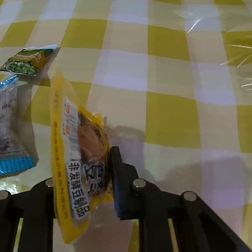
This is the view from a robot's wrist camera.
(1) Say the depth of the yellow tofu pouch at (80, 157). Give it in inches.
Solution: Approximately 3.2 in.
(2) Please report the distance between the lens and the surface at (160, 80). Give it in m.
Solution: Looks like 0.164 m.
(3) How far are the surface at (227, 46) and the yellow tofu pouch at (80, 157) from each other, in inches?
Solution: That's roughly 8.6 in.
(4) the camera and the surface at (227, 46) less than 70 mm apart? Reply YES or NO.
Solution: NO
